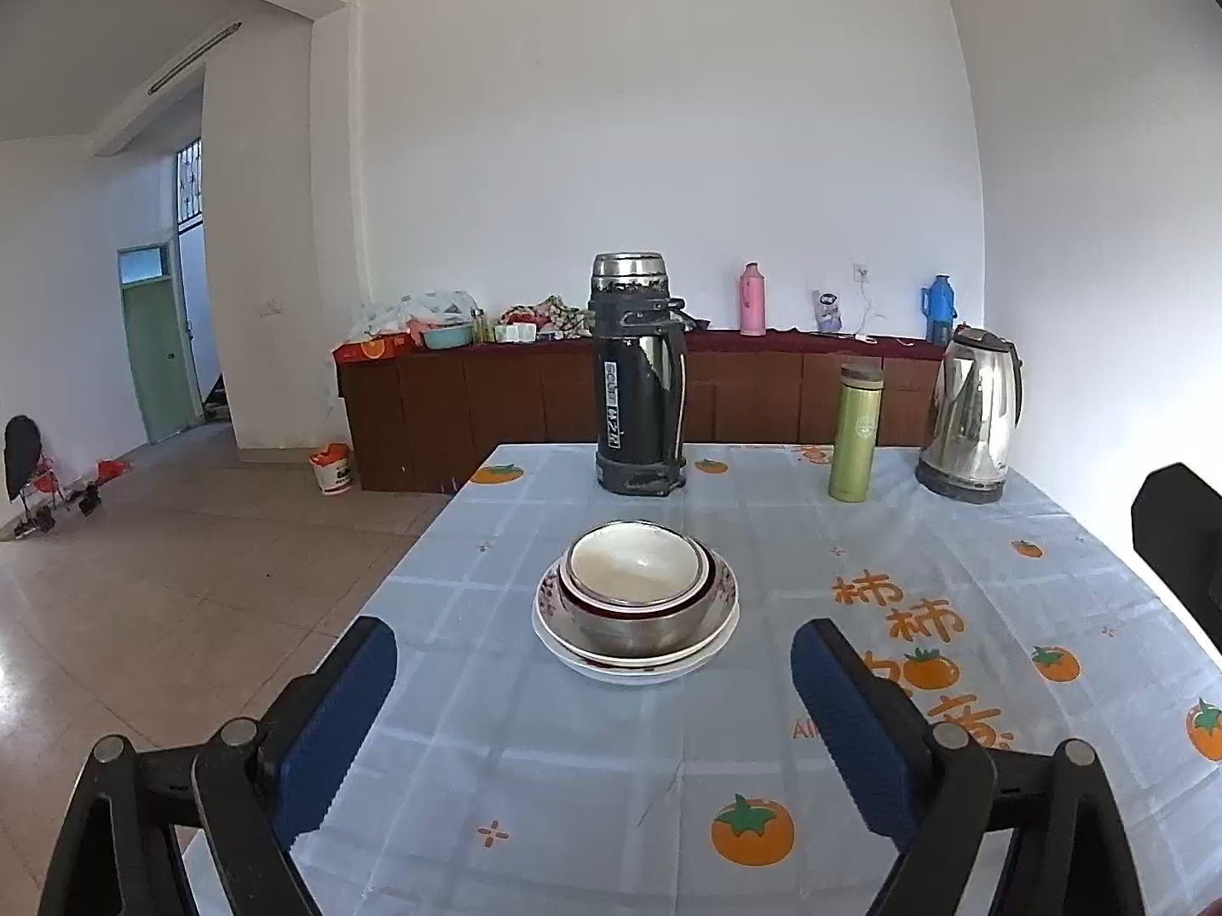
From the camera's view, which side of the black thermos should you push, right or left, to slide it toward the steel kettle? Left
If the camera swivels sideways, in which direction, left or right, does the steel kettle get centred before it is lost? Right
